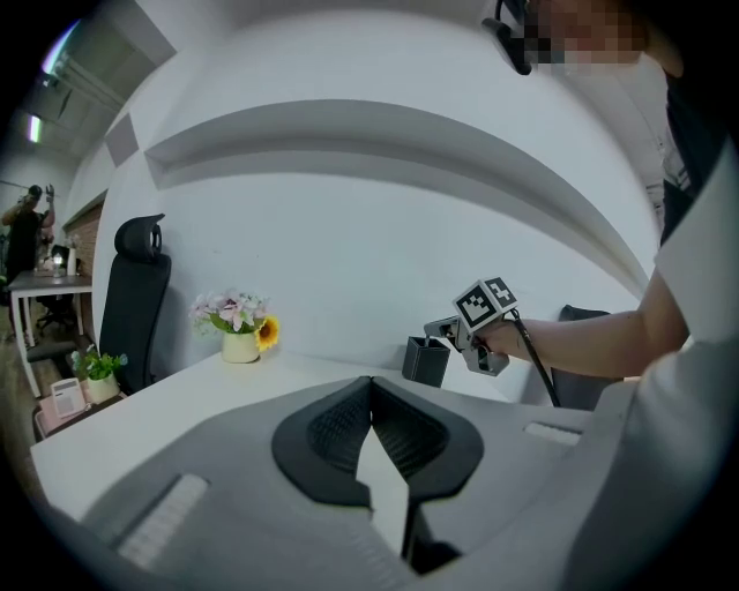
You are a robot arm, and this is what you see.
Question: Between the holder at (426, 361) and the point at (432, 269), what's the distance?
(1) 0.268 metres
(2) 0.090 metres
(3) 0.156 metres
Answer: (1)

Question: what is distance of the holder at (426, 361) to the camera
(1) 0.203 metres
(2) 0.397 metres
(3) 0.104 metres
(4) 0.053 metres
Answer: (2)

Question: If I'm looking through this camera, how far away is the point at (413, 365)?
(1) 0.401 metres
(2) 0.275 metres
(3) 0.188 metres
(4) 0.586 metres
Answer: (1)

Question: What's the as-the-crow-flies distance from the point at (330, 356) to the point at (413, 365)?
(1) 0.461 metres
(2) 0.252 metres
Answer: (2)

